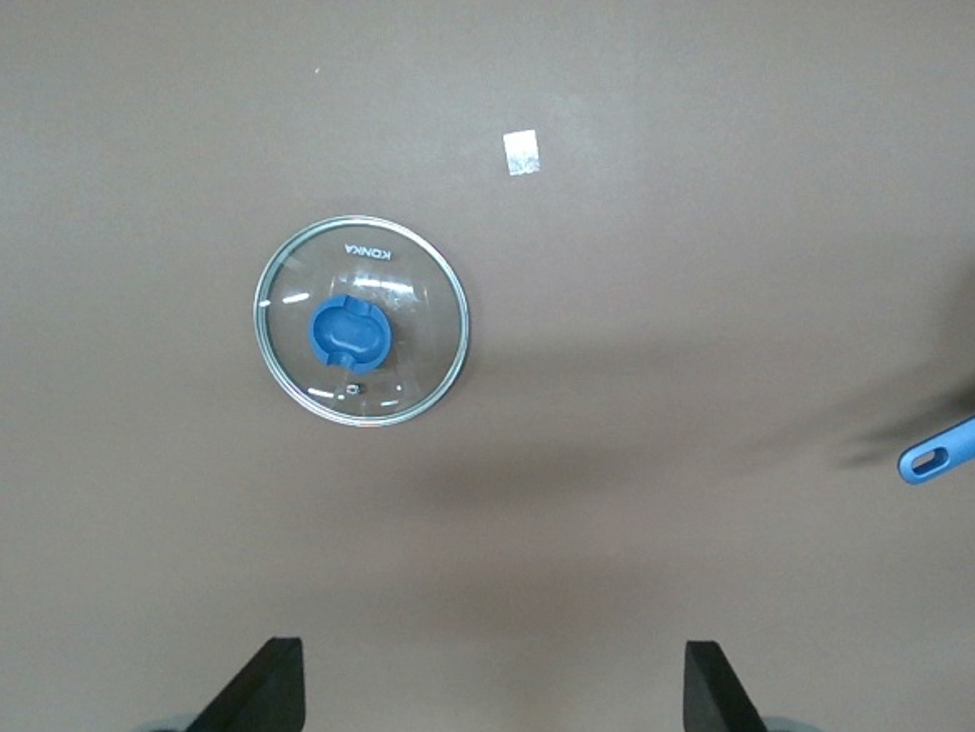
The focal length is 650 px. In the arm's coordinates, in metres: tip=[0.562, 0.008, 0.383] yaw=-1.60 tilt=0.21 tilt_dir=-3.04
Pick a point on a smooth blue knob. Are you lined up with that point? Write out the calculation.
Smooth blue knob: at (350, 334)
Spot straight below the gripper: (512, 346)
Offset right in the image ≈ -0.122 m
Offset up in the image ≈ 0.020 m
Image right, in the arm's axes = (cos(yaw), sin(yaw)) = (cos(-1.60), sin(-1.60)) = (-0.029, -1.000)
Image up, in the arm's axes = (-sin(yaw), cos(yaw)) = (1.000, -0.029)
Move = offset right × image right + offset up × image up = -0.122 × (-0.029, -1.000) + 0.020 × (1.000, -0.029) = (0.024, 0.121) m
Target = tip + move = (0.562, 0.008) + (0.024, 0.121) = (0.586, 0.129) m
Distance to move = √(0.024² + 0.121²) = 0.123 m
Lined up (within 0.02 m)? 0.123 ≥ 0.02, so no
